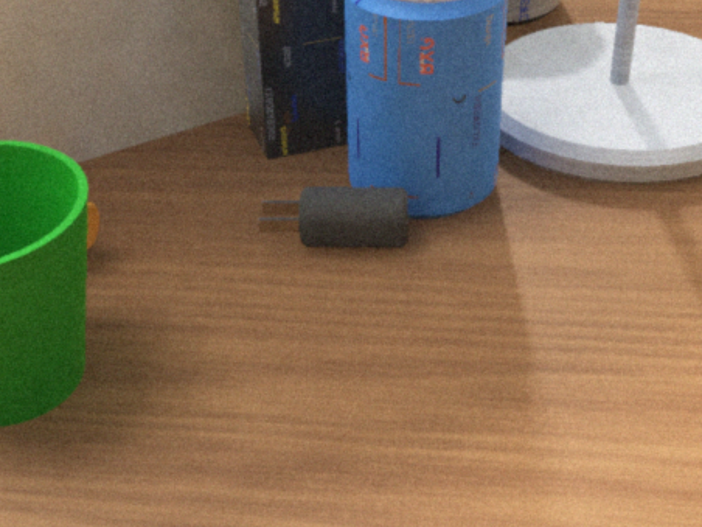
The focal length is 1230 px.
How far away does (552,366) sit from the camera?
44.8 centimetres

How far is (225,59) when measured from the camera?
582 millimetres

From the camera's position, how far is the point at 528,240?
511mm

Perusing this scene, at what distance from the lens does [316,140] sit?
1.864 ft

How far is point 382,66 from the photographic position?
0.481m

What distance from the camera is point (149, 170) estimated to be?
56.2cm

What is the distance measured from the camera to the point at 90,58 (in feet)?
1.786

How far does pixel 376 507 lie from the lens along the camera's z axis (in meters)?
0.394
